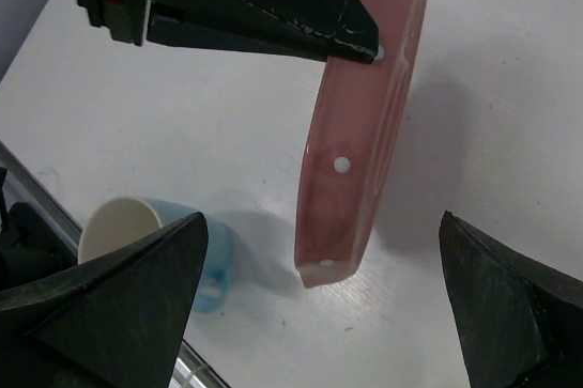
> how far is the blue mug @ (126, 218) in front of gripper along the direction its pointing
(Unit: cm) No need to be exact.
10 cm
> How far forward along the approach axis does the pink dotted plate @ (362, 97) sit relative to the gripper's fingertips? (Unit: cm) No need to be exact.
4 cm
> Is the blue mug @ (126, 218) further left than the gripper is? Reply YES or NO.
YES
